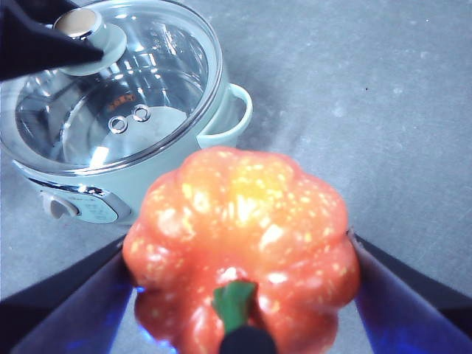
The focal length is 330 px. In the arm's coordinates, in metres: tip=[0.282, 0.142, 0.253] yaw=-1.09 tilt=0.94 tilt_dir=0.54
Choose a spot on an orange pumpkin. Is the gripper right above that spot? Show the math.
Orange pumpkin: pixel (240, 243)
Spot straight below the gripper: (241, 240)
Error right in the picture ≈ 0.002 m
Error up in the picture ≈ -0.017 m
Picture right, in the arm's axes = (cos(yaw), sin(yaw)) = (cos(-1.09), sin(-1.09)) = (0.462, -0.887)
Picture up, in the arm's axes = (-sin(yaw), cos(yaw)) = (0.887, 0.462)
Move = error right × picture right + error up × picture up = 0.002 × (0.462, -0.887) + (-0.017) × (0.887, 0.462) = (-0.014, -0.010) m
New position = tip + move = (0.282, 0.142) + (-0.014, -0.010) = (0.268, 0.132) m
Length of the move = √((-0.014)² + (-0.010)²) = 0.017 m
Lined up (within 0.02 m)? 0.017 < 0.02, so yes
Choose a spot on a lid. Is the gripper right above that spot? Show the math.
Lid: pixel (148, 88)
Spot straight below the gripper: (241, 240)
Error right in the picture ≈ -0.142 m
Error up in the picture ≈ 0.296 m
Picture right, in the arm's axes = (cos(yaw), sin(yaw)) = (cos(-1.09), sin(-1.09)) = (0.462, -0.887)
Picture up, in the arm's axes = (-sin(yaw), cos(yaw)) = (0.887, 0.462)
Move = error right × picture right + error up × picture up = -0.142 × (0.462, -0.887) + 0.296 × (0.887, 0.462) = (0.197, 0.263) m
New position = tip + move = (0.282, 0.142) + (0.197, 0.263) = (0.479, 0.405) m
Length of the move = √(0.197² + 0.263²) = 0.329 m
Lined up (within 0.02 m)? 0.329 ≥ 0.02, so no
